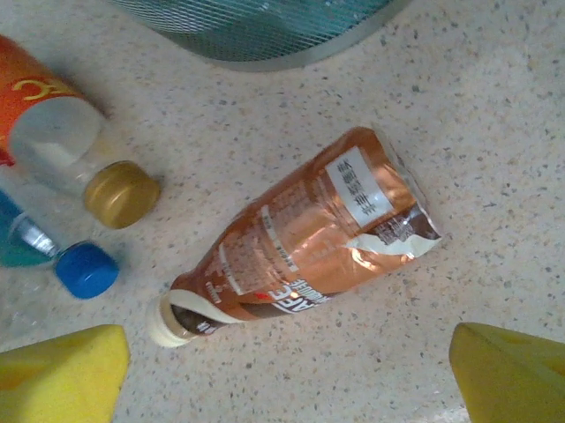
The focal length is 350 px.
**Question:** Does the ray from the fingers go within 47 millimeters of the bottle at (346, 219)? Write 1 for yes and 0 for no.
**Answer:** 1

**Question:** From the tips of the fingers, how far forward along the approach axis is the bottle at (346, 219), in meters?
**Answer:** 0.046 meters.

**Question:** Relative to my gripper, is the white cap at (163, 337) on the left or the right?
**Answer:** Left.

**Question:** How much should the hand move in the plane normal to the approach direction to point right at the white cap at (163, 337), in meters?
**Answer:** 0.068 meters left, 0.073 meters down.

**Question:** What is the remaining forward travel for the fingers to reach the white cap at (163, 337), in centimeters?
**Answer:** 7.3 centimeters.

